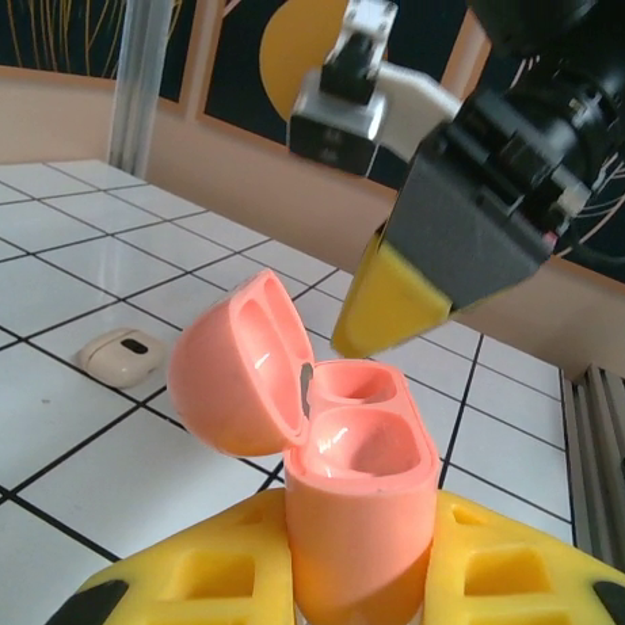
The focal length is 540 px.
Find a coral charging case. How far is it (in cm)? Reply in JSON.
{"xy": [358, 502], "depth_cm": 6.5}
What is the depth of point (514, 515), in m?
0.375
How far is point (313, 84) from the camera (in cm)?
22.4
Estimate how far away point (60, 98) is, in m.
0.677
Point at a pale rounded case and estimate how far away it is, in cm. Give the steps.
Location: (121, 355)
Endpoints: (91, 340), (151, 371)
Span in the image = sqrt((151 - 91)**2 + (371 - 340)**2) = 68 px
True span ~ 4.5 cm
Distance from the camera = focal length * true span / span in the image = 540 * 4.5 / 68 = 35.7 cm
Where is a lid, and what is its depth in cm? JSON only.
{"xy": [236, 366], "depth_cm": 6.7}
